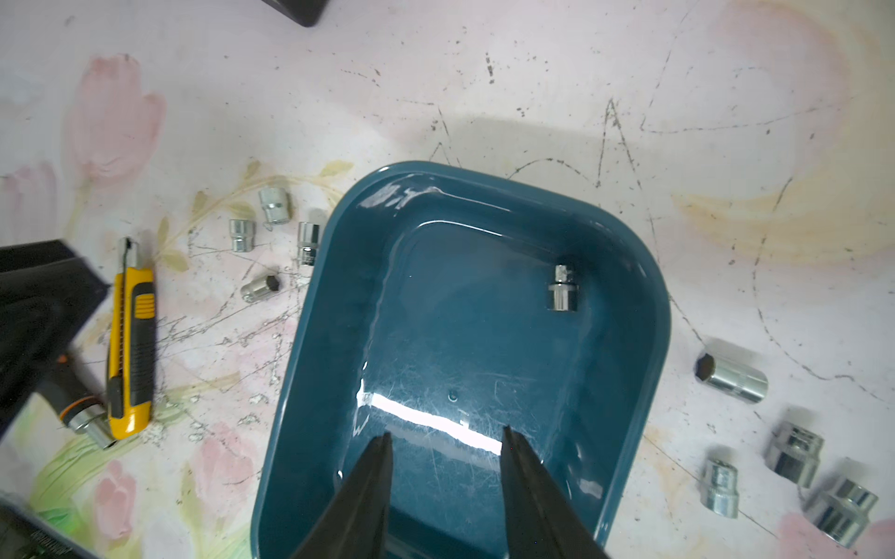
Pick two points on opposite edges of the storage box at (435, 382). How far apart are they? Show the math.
True span ≈ 16.8 cm
Edge pixels: (293, 347), (641, 435)
Apparent span = sqrt((641 - 293)^2 + (435 - 347)^2) = 359 px
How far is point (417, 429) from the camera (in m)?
0.219
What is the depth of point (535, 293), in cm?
19.9
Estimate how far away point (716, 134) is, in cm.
18.0
